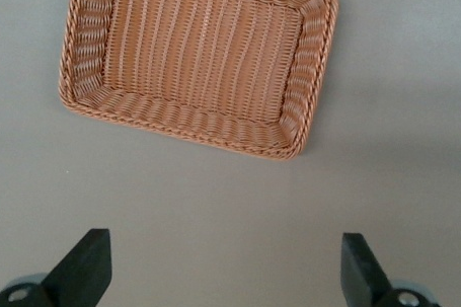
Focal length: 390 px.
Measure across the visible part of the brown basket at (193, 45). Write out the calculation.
Real size ≈ 34.2 cm
Edge pixels: (68, 15), (323, 75)
Size in the image = √((323 - 68)² + (75 - 15)²) = 262 px
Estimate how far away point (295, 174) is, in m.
0.60
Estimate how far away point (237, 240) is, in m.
0.61
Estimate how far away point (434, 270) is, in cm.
62.0
